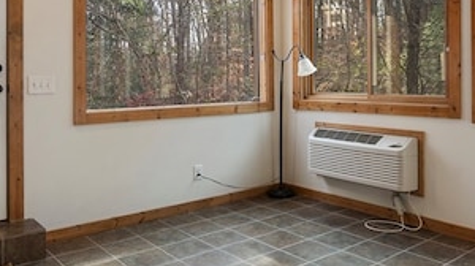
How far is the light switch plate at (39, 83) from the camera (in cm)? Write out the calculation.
Opposite edges: (26, 85), (55, 85)
Physical size: about 21.0 cm
Apparent size = 55 - 26 = 29 px
Focal length: about 480 px
Depth = focal length * physical size / apparent size = 480 * 21.0 / 29 = 347.6 cm
